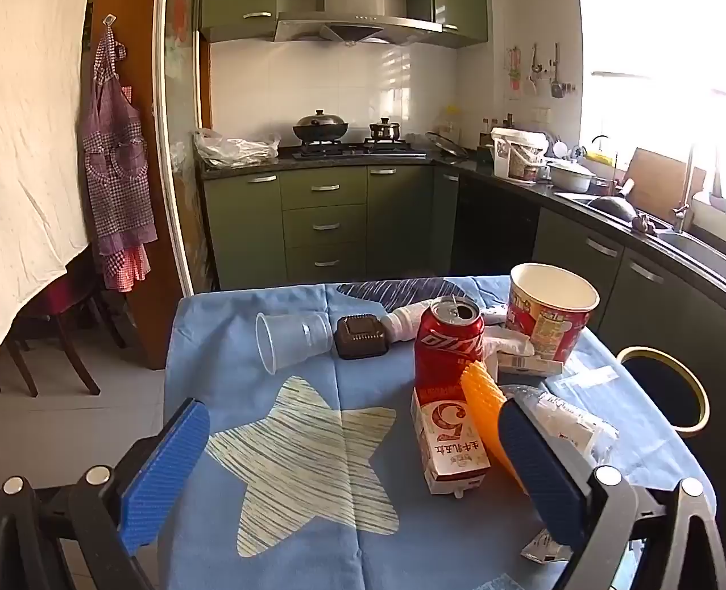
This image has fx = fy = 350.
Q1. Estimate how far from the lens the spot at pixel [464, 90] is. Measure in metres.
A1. The camera is 2.109 m from the spot at pixel [464, 90].

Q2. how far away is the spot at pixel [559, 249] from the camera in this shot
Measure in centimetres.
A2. 108.1 cm from the camera.

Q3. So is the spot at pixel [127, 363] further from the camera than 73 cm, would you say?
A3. Yes

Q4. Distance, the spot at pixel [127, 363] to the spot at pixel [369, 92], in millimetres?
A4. approx 2193 mm

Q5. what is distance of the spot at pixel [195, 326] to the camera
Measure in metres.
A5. It's roughly 0.504 m from the lens.

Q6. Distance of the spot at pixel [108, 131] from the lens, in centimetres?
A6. I'd say 86.9 cm.

